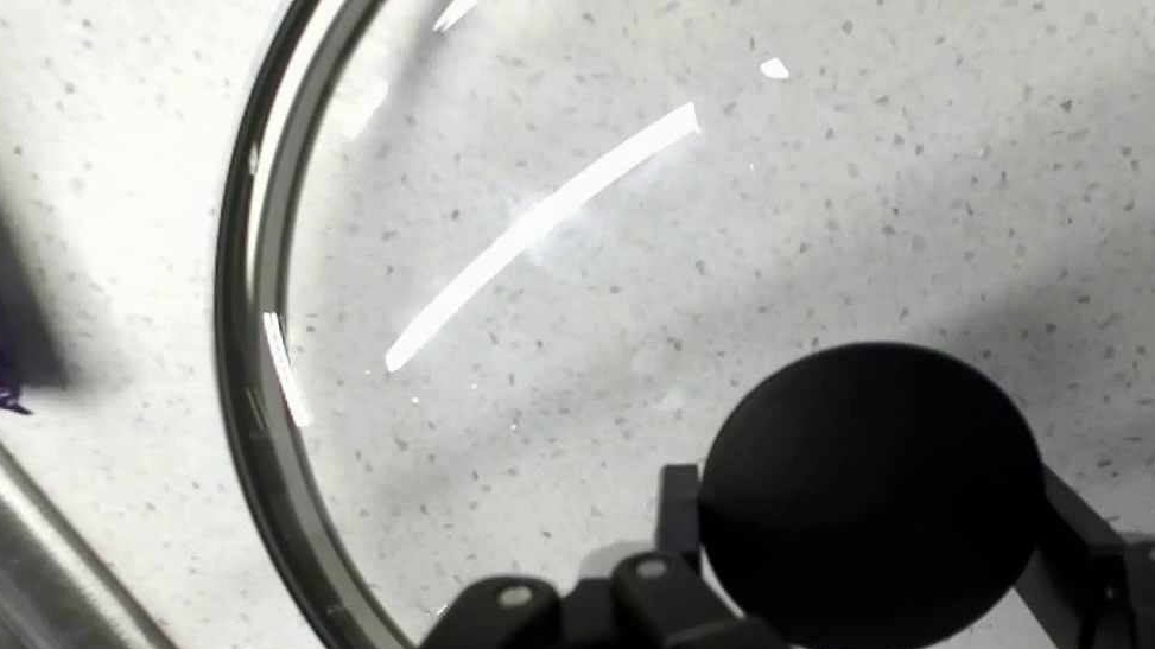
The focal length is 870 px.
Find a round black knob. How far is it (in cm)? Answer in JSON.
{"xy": [873, 472], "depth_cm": 14.5}
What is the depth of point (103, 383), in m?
0.240
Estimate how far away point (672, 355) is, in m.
0.220
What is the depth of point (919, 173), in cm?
19.9
